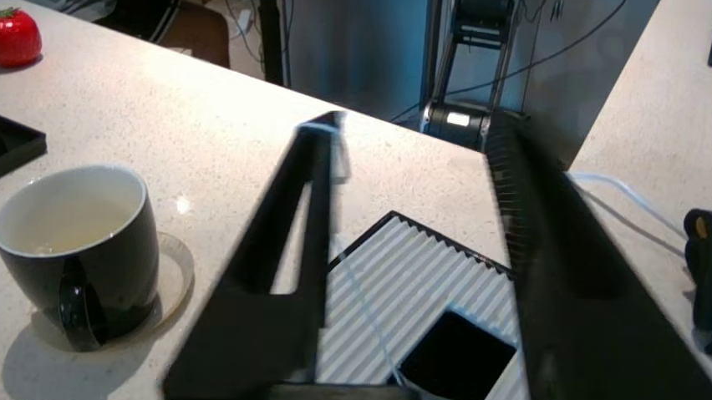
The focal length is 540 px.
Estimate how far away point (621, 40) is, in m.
1.447
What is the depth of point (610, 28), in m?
1.440
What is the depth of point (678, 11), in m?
0.958
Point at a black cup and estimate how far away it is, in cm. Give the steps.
Position in the image: (67, 200)
Endpoints: (50, 175), (128, 331)
Size in the image = sqrt((128 - 50)^2 + (331 - 175)^2) = 174 px
Actual size ≈ 11.9 cm
Distance = focal length * actual size / size in the image = 540 * 11.9 / 174 = 36.9 cm
